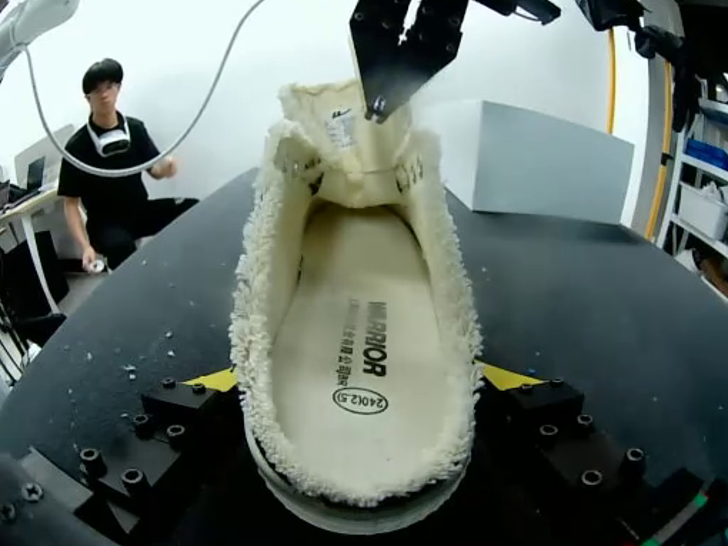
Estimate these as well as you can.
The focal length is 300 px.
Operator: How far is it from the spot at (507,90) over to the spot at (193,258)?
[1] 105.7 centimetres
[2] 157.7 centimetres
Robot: 2
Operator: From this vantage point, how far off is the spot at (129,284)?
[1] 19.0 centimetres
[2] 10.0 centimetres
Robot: 1
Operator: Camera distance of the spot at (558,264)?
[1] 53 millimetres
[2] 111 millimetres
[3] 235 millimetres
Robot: 3
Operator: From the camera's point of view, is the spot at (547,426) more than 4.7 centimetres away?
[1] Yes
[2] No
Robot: 1
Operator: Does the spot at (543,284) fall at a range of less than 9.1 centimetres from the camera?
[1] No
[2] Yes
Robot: 1
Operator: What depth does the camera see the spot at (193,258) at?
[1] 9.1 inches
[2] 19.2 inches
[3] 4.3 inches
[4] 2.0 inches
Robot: 1
